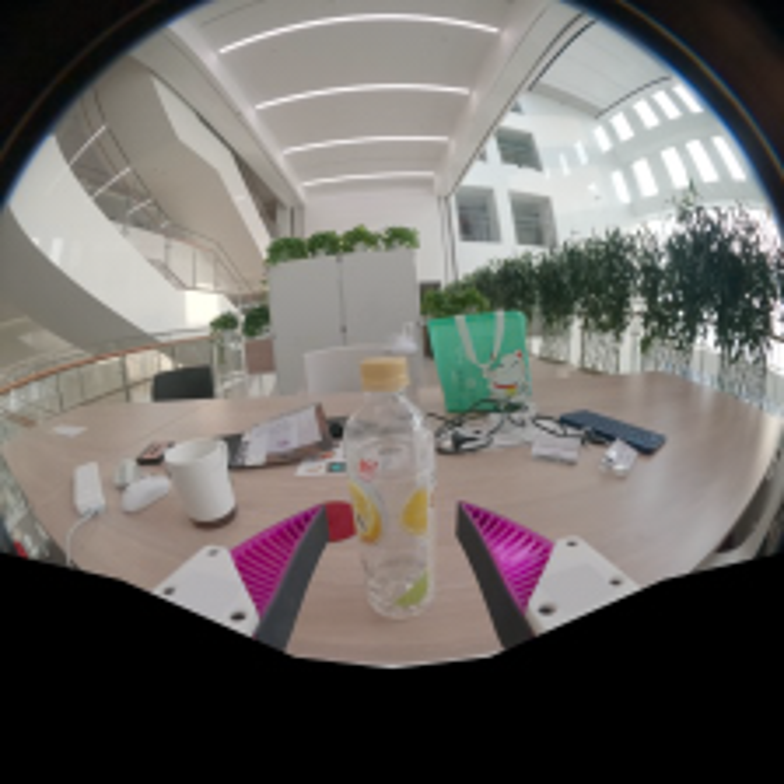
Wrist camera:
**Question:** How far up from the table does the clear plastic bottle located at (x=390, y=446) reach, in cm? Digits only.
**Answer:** 21.7

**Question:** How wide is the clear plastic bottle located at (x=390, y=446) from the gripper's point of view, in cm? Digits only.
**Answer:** 5.3

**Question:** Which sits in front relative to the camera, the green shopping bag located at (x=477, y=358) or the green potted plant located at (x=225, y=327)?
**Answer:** green shopping bag

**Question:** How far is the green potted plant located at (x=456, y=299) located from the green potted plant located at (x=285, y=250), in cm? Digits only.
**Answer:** 196.4

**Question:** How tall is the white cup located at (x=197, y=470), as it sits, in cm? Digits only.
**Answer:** 10.6

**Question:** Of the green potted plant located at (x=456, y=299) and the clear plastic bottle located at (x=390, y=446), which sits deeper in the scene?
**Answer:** green potted plant

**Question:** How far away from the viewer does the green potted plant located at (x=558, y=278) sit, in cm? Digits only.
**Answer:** 312.0

